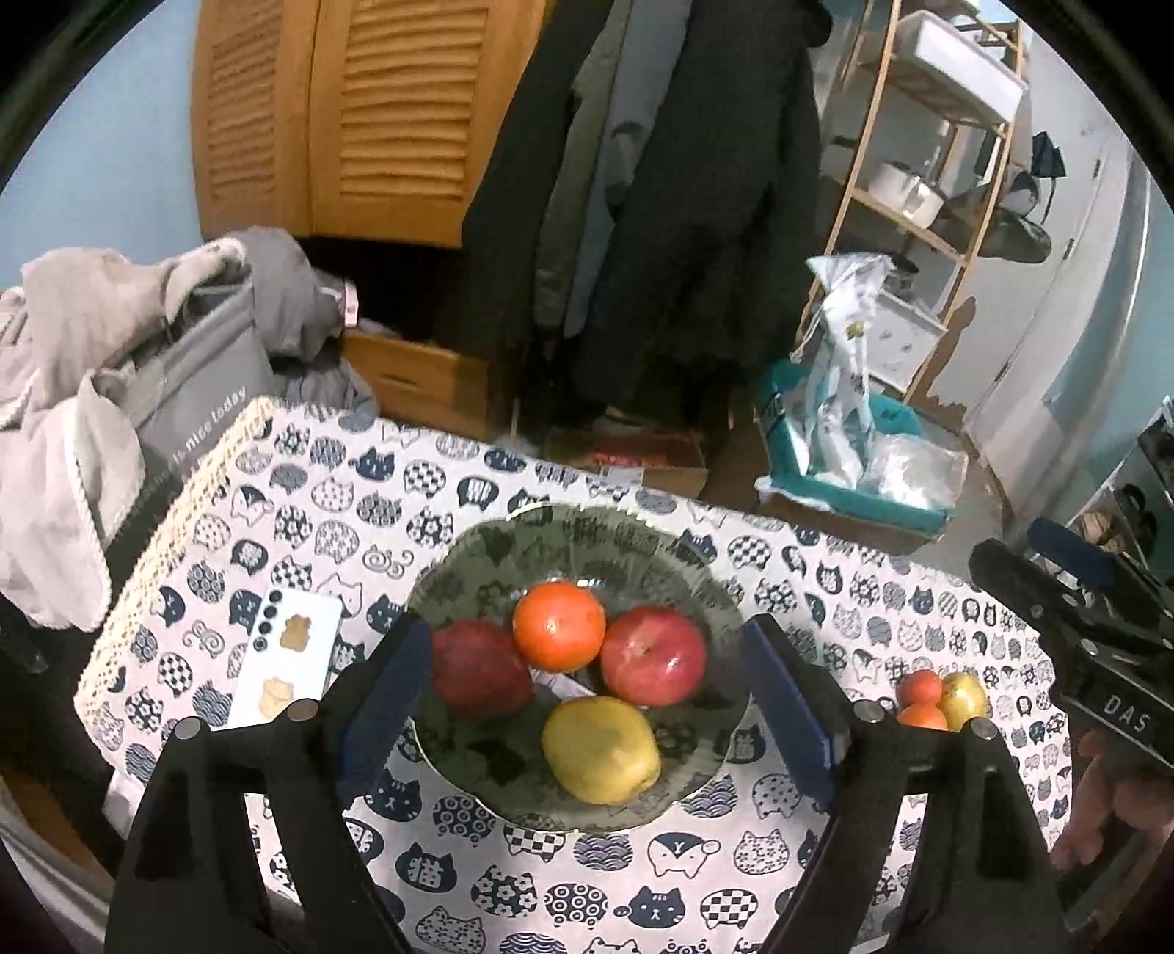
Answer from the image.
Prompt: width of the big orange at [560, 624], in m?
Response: 0.063 m

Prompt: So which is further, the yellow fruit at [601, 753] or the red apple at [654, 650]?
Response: the red apple

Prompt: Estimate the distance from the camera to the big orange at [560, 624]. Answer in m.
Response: 0.290 m

